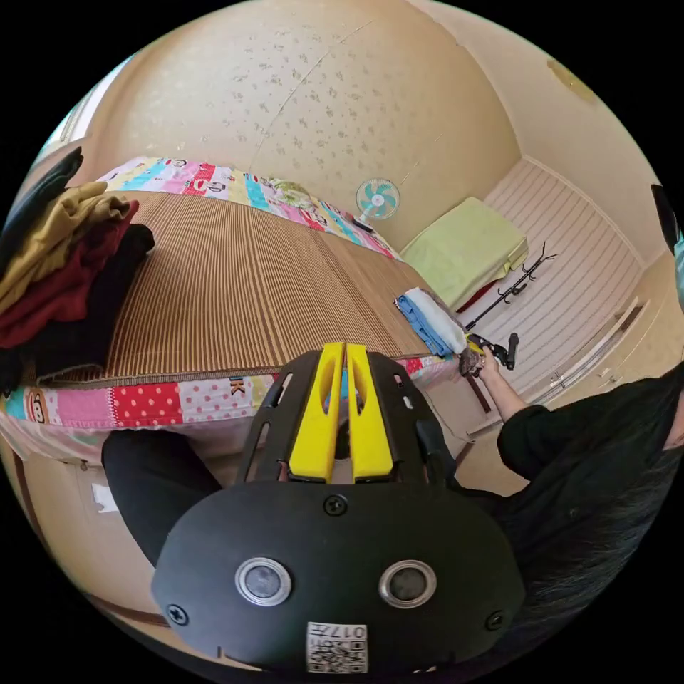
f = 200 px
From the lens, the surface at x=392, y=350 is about 0.63 meters away.
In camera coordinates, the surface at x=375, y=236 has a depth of 1.47 meters.
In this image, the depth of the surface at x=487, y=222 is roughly 1.51 meters.
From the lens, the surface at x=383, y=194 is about 1.25 meters away.
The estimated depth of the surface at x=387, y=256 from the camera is 1.30 meters.
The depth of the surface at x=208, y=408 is 0.27 meters.
